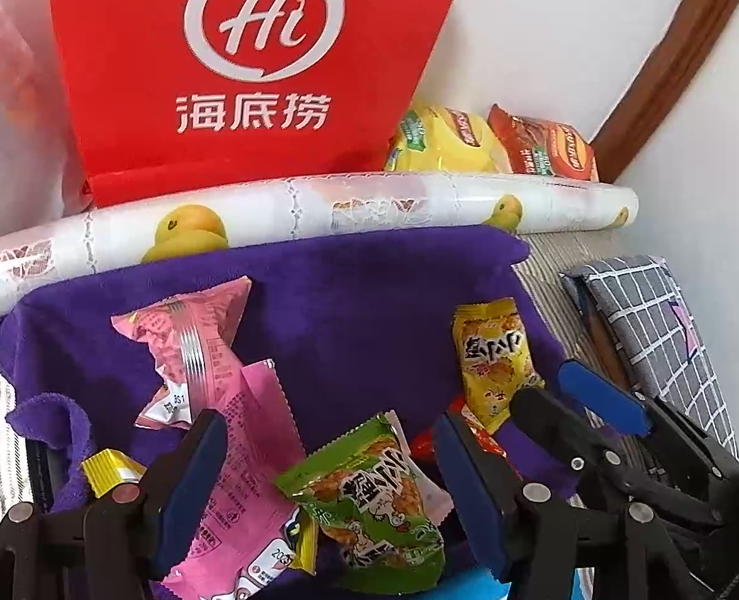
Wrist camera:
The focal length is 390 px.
Please compute the straight-line distance between the purple towel at (350, 283) and the long pink packet at (242, 484). In centimetres, please. Reply in plain English.

Measured point to point, the purple towel at (350, 283) and the long pink packet at (242, 484) are 15.7 cm apart.

please estimate depth for the long pink packet at (242, 484)
In centimetres, please. Reply in plain English.

The camera sees the long pink packet at (242, 484) at a depth of 12.9 cm.

which one closer to camera, the yellow packet at (494, 364) or the green snack packet at (375, 515)? Reply in plain English.

Depth-wise, of the yellow packet at (494, 364) and the green snack packet at (375, 515), the nearer is the green snack packet.

I'd like to know the distance between the green snack packet at (375, 515) and the yellow packet at (494, 364). In centimetres, please. Reply in plain English.

Taking depth into account, the green snack packet at (375, 515) and the yellow packet at (494, 364) are 12.5 cm apart.

